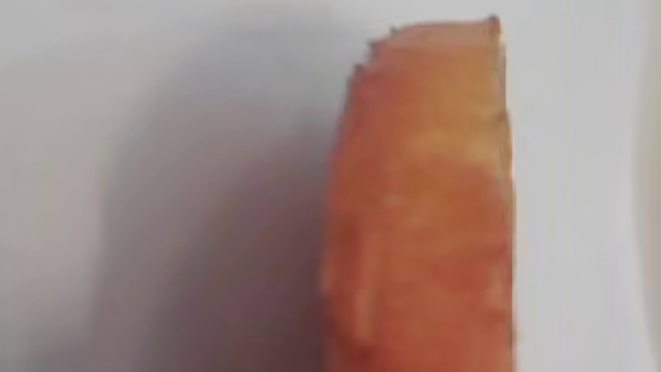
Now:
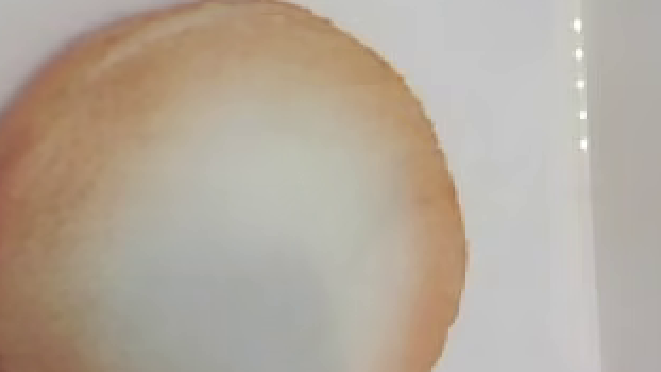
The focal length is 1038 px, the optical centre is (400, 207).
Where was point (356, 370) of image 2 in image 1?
out of view
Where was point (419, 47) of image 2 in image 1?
hidden
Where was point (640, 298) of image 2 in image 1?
out of view
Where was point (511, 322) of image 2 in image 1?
out of view
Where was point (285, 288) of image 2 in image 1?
out of view
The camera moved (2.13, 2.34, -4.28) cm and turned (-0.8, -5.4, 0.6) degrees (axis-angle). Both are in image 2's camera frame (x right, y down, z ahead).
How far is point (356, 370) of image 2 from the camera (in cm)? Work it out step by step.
Match in image 1: out of view, so can't triangulate
Depth by eye ≈ 19.6 cm
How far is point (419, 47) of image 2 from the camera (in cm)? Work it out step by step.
Match in image 1: hidden, so can't triangulate
Depth by eye ≈ 21.6 cm
